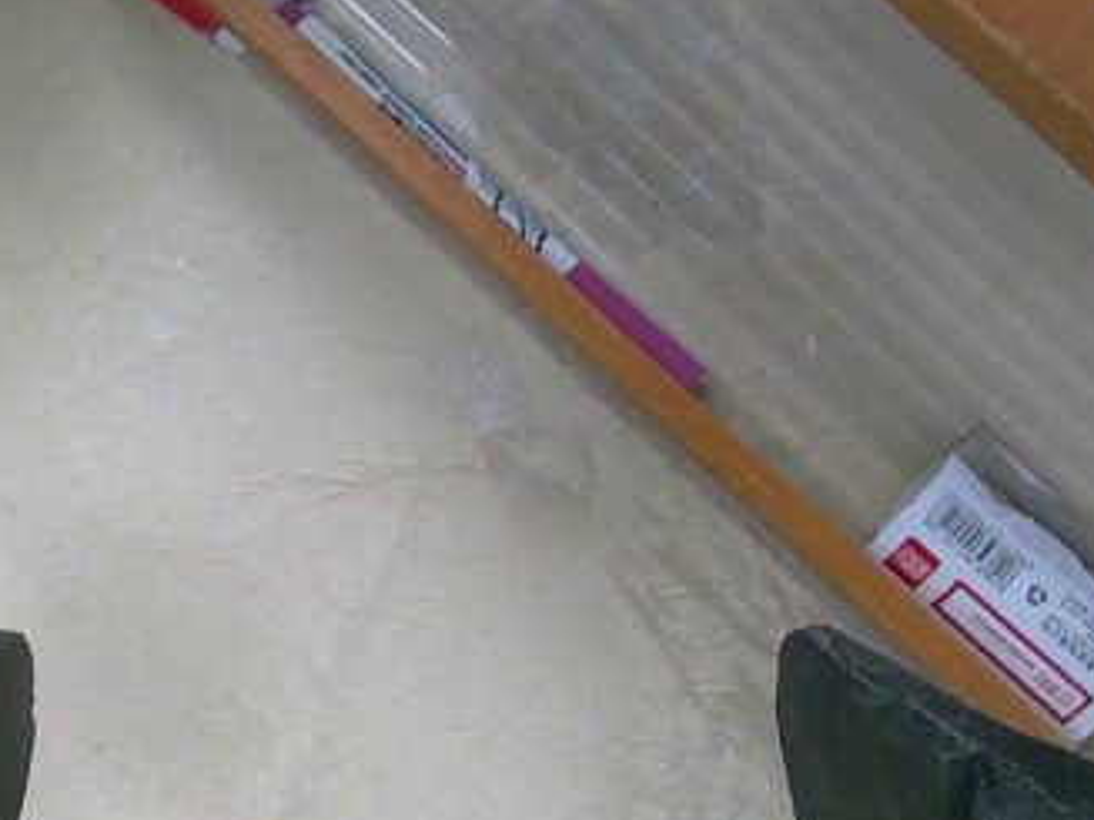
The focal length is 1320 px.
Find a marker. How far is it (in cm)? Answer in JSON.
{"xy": [617, 309], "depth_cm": 32.5}
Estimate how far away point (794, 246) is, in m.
0.34
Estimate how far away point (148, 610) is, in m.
0.33
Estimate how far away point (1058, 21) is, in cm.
17.9
